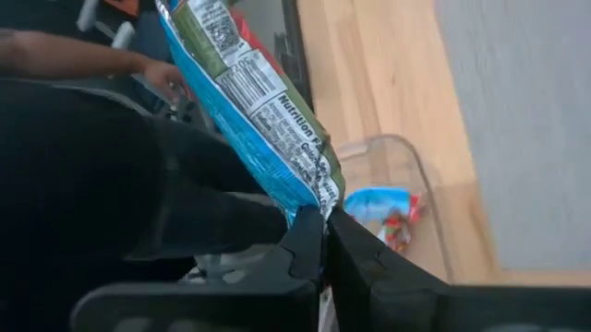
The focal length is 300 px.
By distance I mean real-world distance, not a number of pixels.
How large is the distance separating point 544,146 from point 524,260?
0.359 ft

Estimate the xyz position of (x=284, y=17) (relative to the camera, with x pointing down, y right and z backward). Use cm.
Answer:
(-25.3, -1.8, -51.3)

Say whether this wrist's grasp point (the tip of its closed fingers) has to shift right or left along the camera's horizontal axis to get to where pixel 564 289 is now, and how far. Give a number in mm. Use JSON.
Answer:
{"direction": "right", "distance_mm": 21}

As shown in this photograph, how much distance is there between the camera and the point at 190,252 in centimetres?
61.9

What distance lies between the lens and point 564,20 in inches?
11.04

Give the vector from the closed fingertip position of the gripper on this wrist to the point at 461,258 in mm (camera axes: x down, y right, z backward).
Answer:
(81, 164, -204)

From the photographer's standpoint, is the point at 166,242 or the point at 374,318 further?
the point at 166,242

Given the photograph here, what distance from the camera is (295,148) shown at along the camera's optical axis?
0.103m

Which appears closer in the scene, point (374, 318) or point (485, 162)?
point (374, 318)

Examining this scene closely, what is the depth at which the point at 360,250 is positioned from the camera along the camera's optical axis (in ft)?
0.233

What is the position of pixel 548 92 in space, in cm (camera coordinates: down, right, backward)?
(-6.8, 24.1, -28.2)

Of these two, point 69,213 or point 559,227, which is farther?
point 69,213

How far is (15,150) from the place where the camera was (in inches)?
15.19

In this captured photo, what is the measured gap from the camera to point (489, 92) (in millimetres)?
313

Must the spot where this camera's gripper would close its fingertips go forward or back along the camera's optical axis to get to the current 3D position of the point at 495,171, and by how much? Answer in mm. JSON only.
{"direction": "forward", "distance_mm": 193}

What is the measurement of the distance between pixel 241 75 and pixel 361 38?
371 mm

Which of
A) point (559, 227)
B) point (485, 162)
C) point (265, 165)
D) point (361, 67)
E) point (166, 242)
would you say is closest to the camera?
point (265, 165)

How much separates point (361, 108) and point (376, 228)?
0.164 m

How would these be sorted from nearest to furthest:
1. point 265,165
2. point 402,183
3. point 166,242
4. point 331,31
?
point 265,165 → point 402,183 → point 331,31 → point 166,242

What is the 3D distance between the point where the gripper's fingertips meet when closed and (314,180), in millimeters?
15

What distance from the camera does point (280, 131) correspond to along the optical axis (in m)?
0.103

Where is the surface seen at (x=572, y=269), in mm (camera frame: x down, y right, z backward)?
(92, 242, -258)

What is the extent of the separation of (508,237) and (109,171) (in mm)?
544

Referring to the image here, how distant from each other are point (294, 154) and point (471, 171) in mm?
285

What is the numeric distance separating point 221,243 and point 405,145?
0.477m

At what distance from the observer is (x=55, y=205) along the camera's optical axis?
1.351 ft

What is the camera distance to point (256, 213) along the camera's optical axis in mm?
782
